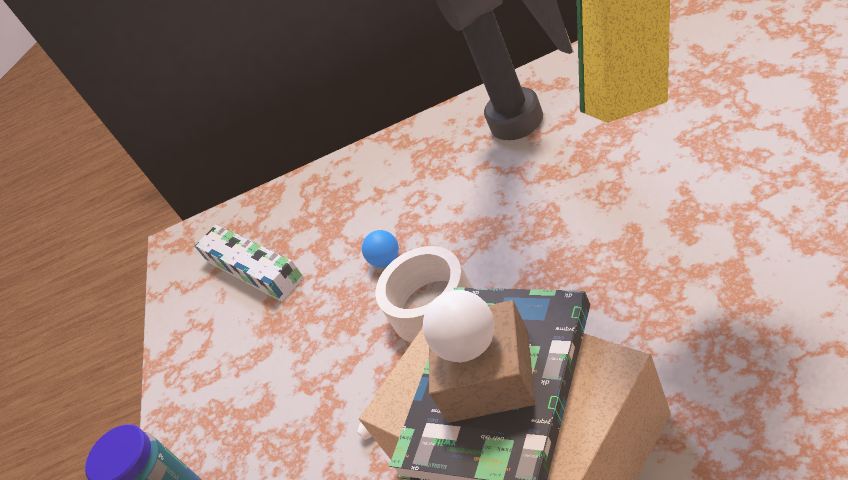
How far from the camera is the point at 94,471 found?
79.9 cm

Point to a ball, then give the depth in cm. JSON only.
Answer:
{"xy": [458, 326], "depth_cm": 66.8}

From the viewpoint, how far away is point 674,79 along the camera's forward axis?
1.090 metres

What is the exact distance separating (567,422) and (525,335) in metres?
0.080

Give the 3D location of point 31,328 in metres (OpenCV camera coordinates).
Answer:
(-1.157, 0.261, 2.592)

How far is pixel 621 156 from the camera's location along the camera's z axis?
103.4 cm

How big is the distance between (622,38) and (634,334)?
0.307 metres

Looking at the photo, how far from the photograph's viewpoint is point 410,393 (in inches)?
31.17

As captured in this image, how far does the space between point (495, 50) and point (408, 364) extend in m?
0.423

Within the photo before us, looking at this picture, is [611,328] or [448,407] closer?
[448,407]

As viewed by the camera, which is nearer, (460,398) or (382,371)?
(460,398)

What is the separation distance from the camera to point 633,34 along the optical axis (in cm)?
69.8

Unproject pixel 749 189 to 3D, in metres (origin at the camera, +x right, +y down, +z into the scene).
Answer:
(0.344, -0.053, 0.930)

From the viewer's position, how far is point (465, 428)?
720 millimetres

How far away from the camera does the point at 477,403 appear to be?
27.90 inches

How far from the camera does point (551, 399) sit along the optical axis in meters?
0.708

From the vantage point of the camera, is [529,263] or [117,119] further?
[117,119]

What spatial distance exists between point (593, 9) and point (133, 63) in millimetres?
817
